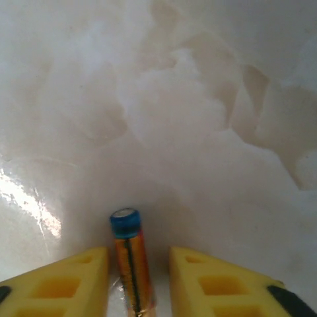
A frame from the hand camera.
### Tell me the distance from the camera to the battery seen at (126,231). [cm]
The battery seen at (126,231) appears at a camera distance of 8.3 centimetres.

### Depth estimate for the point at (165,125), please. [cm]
By my estimate, the point at (165,125) is 8.7 centimetres from the camera.

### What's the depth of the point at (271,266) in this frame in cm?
The point at (271,266) is at a depth of 9.7 centimetres.

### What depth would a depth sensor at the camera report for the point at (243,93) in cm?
Seen from the camera, the point at (243,93) lies at a depth of 8.8 centimetres.

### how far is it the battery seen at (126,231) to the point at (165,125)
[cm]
The segment joining the battery seen at (126,231) and the point at (165,125) has a length of 3.7 centimetres.

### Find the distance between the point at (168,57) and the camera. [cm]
The camera sees the point at (168,57) at a depth of 8.4 centimetres.

